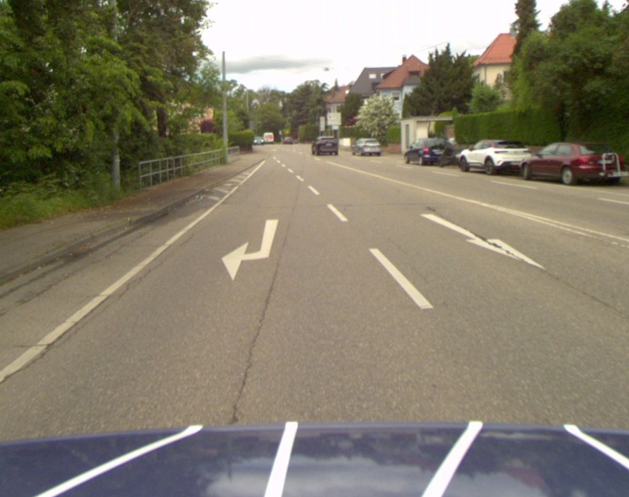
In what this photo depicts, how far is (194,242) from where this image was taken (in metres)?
9.86

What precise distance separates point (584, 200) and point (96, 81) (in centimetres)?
1306

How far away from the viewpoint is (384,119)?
51708mm

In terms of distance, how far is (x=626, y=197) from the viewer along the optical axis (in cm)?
1473

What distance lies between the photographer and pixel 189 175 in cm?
2649

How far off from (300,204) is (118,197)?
5650 millimetres

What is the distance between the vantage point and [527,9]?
29906mm

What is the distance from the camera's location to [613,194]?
15.6m

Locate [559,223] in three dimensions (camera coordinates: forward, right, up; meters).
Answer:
(10.47, 4.55, 0.52)

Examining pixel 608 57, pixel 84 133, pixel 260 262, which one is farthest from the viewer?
pixel 608 57

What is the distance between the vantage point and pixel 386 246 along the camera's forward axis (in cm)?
865

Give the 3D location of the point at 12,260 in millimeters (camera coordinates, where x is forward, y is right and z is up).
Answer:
(8043, -4496, -159)

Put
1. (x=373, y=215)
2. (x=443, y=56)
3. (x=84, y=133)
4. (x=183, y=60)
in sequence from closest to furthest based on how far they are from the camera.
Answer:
(x=373, y=215), (x=84, y=133), (x=183, y=60), (x=443, y=56)

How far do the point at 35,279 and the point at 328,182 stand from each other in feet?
46.8

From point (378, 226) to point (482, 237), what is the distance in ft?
6.65

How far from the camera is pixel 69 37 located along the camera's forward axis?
22.8 ft

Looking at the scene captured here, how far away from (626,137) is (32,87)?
64.9 feet

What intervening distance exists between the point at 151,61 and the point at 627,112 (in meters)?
16.6

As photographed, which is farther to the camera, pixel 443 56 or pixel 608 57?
pixel 443 56

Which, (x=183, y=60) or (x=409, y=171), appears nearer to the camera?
(x=183, y=60)

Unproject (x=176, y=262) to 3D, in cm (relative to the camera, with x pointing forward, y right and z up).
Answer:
(813, -208, -18)

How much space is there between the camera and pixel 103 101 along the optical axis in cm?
1376

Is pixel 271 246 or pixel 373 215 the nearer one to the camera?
pixel 271 246
